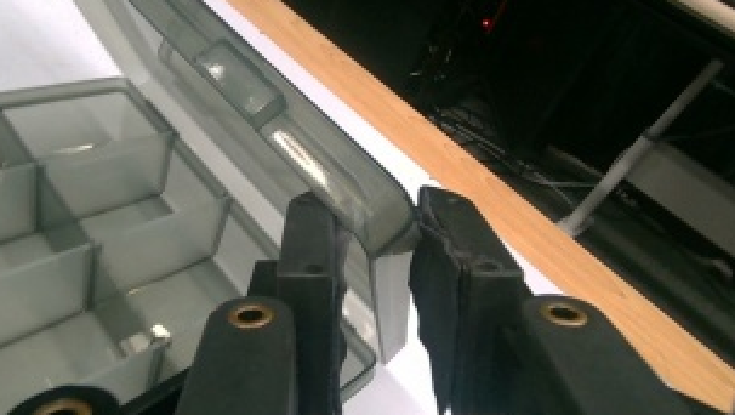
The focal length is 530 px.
Give the depth of the surface at (x=294, y=294) relative to the camera. Measure in m. 0.07
What distance is the surface at (x=462, y=353) from the camera at? Measure in m. 0.08
How far does the camera sit from the surface at (x=728, y=226)? Measure in m. 1.47
What's the depth of the surface at (x=517, y=248) in this frame? Measure in m. 0.40
For this image, determine the depth of the surface at (x=510, y=54). Measure in m. 1.85
Work out how far the surface at (x=636, y=282) is from the camera's viewpoint. Measure in m. 1.65
